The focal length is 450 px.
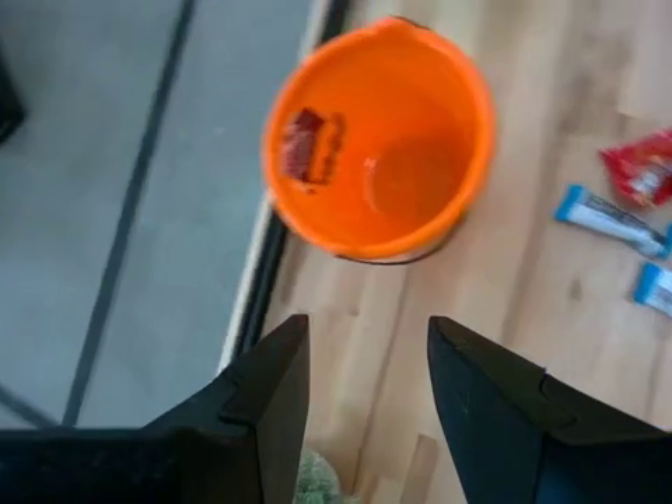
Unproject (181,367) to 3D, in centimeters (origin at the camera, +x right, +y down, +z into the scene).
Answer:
(-52.2, 39.0, 151.4)

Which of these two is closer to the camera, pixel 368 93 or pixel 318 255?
pixel 368 93

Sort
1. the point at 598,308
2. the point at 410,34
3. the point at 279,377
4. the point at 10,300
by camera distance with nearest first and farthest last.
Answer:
the point at 279,377 < the point at 410,34 < the point at 598,308 < the point at 10,300

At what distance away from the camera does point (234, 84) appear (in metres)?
1.548

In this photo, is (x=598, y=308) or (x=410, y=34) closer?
(x=410, y=34)

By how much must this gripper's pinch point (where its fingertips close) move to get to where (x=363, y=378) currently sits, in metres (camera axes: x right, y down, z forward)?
(0.018, 0.103, 0.331)

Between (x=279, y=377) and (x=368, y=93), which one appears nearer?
(x=279, y=377)

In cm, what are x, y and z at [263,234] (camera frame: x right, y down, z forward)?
(-7.7, -1.8, 48.2)

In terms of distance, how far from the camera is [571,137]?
395mm

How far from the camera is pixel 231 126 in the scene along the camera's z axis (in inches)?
60.41

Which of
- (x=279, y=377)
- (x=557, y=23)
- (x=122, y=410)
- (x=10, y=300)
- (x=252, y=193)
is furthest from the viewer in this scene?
(x=10, y=300)

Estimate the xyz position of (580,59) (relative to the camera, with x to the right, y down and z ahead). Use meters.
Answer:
(0.214, -0.169, 0.399)

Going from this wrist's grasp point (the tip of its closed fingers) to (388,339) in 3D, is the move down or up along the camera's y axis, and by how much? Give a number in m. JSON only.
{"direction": "down", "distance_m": 0.064}

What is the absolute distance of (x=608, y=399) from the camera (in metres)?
0.367

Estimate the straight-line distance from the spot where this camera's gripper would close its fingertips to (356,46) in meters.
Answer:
0.283

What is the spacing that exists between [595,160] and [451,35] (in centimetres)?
18.0

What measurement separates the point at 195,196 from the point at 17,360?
1062 millimetres

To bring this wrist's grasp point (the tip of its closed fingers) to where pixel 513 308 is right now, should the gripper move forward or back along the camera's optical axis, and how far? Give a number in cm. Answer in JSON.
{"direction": "forward", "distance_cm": 28.9}

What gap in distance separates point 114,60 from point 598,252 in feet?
6.312

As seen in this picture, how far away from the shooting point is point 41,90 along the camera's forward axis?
6.249 feet

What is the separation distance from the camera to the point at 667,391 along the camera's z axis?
13.89 inches

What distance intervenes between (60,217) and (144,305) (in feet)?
1.877

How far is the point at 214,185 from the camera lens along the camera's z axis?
1.540 m

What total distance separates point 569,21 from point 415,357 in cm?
33.3

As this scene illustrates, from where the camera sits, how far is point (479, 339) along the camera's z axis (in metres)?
0.091

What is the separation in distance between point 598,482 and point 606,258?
1.252 ft

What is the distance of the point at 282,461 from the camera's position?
74 millimetres
